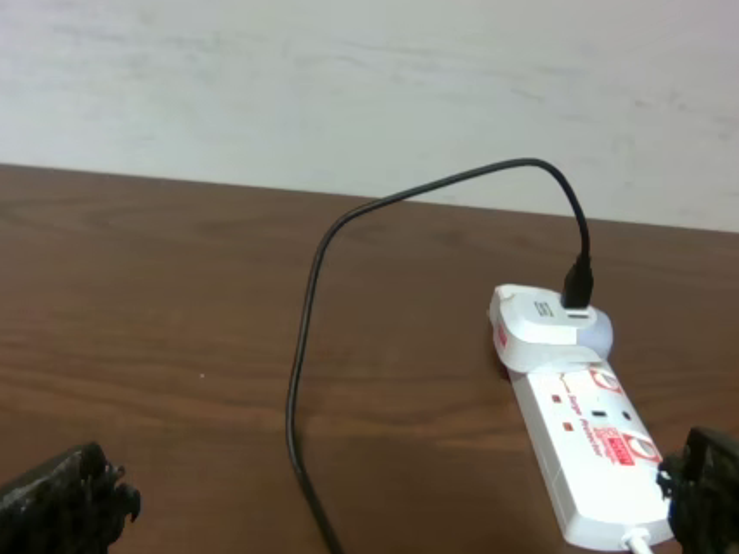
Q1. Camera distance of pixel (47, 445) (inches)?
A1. 11.4 inches

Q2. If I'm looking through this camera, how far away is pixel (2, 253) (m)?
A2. 0.446 meters

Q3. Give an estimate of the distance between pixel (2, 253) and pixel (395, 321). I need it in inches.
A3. 12.4 inches

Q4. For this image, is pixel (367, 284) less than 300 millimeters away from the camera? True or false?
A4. False

